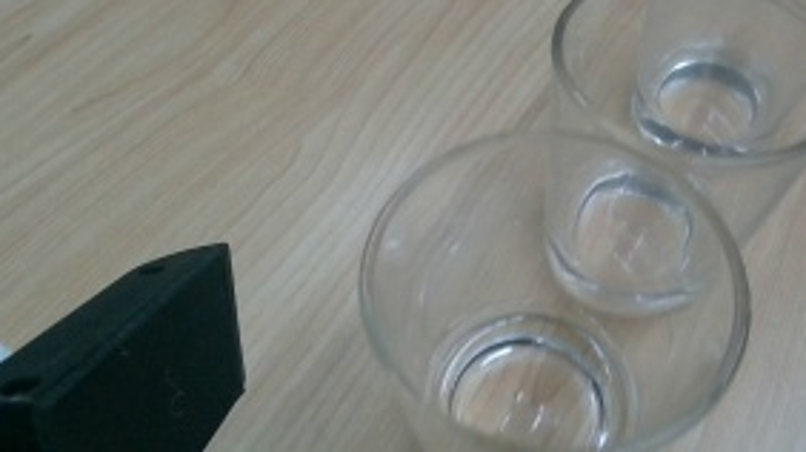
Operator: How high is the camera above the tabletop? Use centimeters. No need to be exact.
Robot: Roughly 19 centimetres.
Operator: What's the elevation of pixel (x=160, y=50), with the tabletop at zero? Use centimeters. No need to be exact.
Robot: Roughly 0 centimetres.
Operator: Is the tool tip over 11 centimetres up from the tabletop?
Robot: No.
